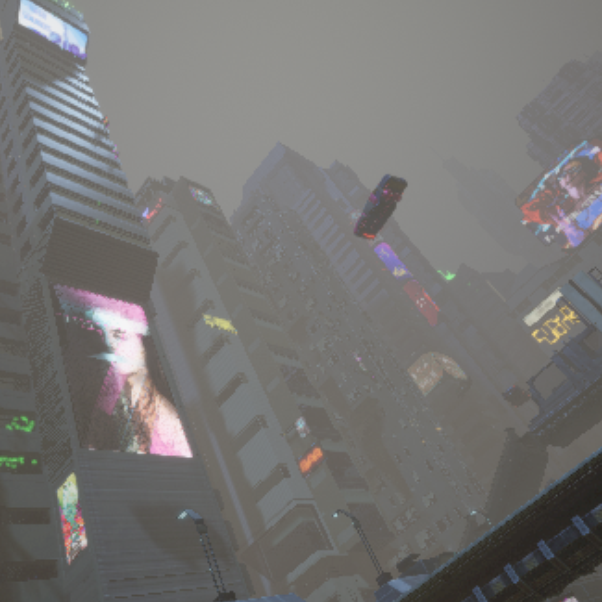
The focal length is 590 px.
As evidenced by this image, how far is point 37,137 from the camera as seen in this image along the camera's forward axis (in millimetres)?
49802

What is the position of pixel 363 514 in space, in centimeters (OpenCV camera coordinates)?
(594, 2065, 5927)

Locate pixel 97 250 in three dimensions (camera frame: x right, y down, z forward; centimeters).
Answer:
(-1590, -396, 4512)

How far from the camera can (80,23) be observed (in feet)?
239

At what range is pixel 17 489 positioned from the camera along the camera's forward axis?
107 feet

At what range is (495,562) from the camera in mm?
19335

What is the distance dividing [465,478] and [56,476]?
5461 cm

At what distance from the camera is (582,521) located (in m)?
18.0

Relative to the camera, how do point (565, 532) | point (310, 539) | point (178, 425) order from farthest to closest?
point (310, 539), point (178, 425), point (565, 532)

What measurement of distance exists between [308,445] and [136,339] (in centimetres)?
2248

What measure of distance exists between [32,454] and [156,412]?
432 inches

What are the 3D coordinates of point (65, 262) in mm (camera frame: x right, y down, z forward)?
(-17632, -2981, 43343)

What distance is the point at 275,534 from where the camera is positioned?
5918cm

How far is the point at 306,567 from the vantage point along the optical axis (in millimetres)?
54628

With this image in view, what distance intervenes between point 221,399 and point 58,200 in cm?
3192

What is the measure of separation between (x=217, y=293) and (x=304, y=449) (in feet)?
82.9

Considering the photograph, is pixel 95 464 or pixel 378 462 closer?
pixel 95 464

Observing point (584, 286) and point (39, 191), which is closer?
point (584, 286)

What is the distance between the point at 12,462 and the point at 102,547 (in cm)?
827

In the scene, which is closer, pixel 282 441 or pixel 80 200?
pixel 80 200

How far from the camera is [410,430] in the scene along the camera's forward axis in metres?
74.5

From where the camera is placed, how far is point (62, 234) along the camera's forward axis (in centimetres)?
4302

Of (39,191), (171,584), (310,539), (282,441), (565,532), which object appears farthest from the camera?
(282,441)
